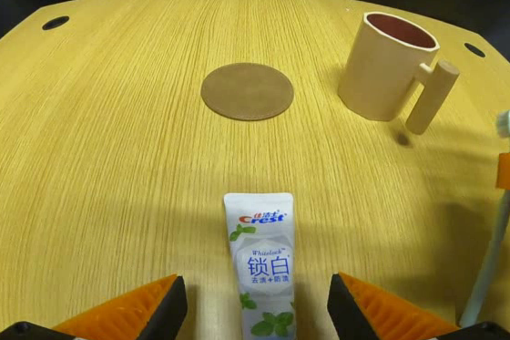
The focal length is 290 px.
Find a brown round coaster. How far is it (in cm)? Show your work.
Position in the image: (247, 91)
Endpoints: (200, 91), (294, 91)
Apparent span = 294 − 200 = 94 px
True span ≈ 8.4 cm
Distance = focal length × true span ÷ apparent span = 290 × 8.4 ÷ 94 = 25.9 cm
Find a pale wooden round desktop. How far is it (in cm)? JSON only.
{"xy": [66, 178], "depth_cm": 17.6}
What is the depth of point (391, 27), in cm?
22.4
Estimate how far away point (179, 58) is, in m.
0.27
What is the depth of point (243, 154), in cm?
20.7
